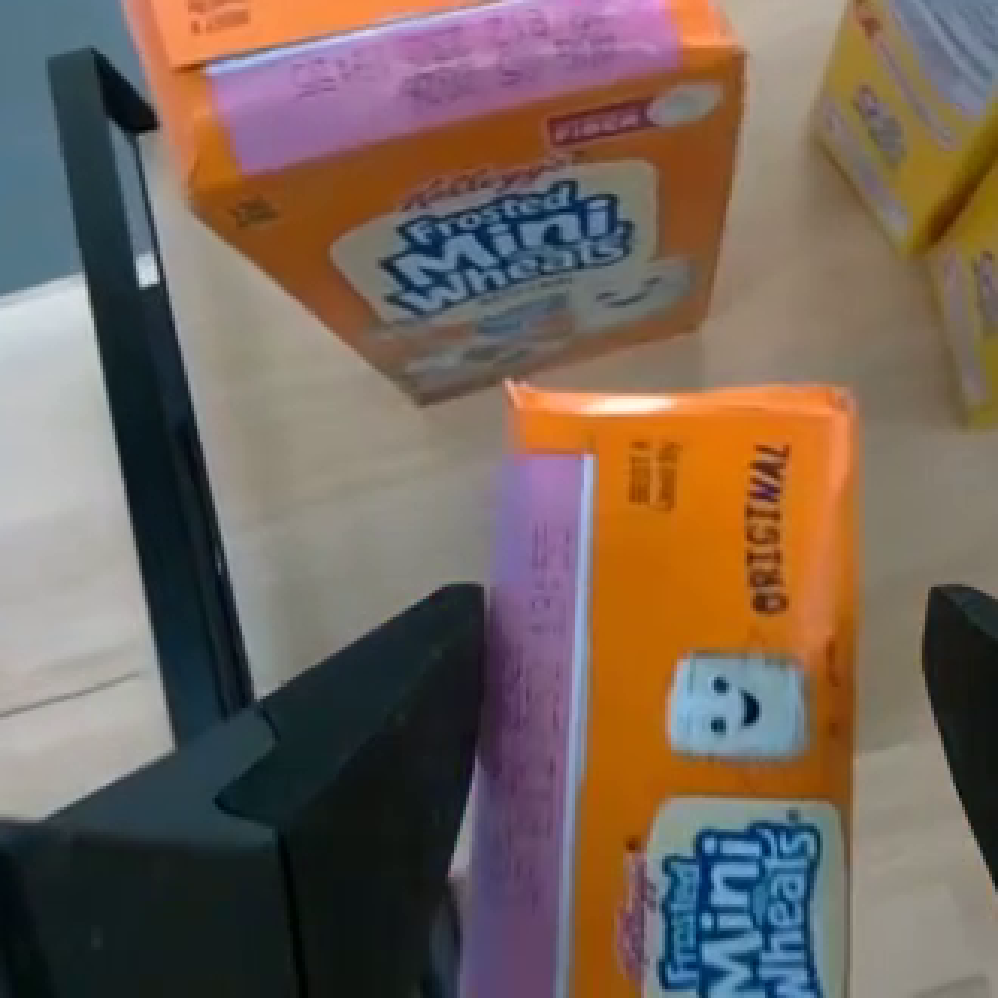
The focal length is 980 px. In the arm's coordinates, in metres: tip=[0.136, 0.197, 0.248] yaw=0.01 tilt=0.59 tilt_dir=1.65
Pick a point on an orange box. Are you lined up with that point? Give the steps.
Orange box: at (678, 727)
Going straight down, the gripper lands at: (719, 632)
Offset right in the picture ≈ -0.004 m
Offset up in the picture ≈ -0.010 m
Picture right, in the arm's axes = (cos(yaw), sin(yaw)) = (cos(0.01), sin(0.01)) = (1.000, 0.010)
Picture up, in the arm's axes = (-sin(yaw), cos(yaw)) = (-0.010, 1.000)
Move = offset right × picture right + offset up × picture up = -0.004 × (1.000, 0.010) + (-0.010) × (-0.010, 1.000) = (-0.004, -0.010) m
Target = tip + move = (0.136, 0.197) + (-0.004, -0.010) = (0.132, 0.187) m
Length of the move = √((-0.004)² + (-0.010)²) = 0.011 m
Lined up (within 0.02 m)? 0.011 < 0.02, so yes
